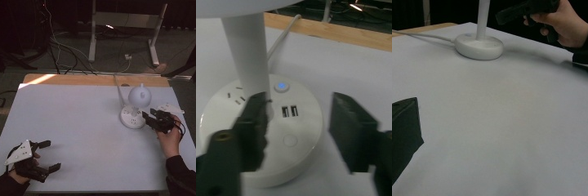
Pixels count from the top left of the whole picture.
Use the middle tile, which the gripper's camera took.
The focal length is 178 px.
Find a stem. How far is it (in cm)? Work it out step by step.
Position in the image: (245, 57)
Edge pixels: (233, 58), (266, 55)
Span in the image = √((266 - 233)² + (58 - 55)²) = 33 px
Real span ≈ 2.1 cm
Depth = focal length · real span / span in the image = 178 · 2.1 / 33 = 11.3 cm
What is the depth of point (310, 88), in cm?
23.1
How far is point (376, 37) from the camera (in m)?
0.344
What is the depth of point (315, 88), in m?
0.231
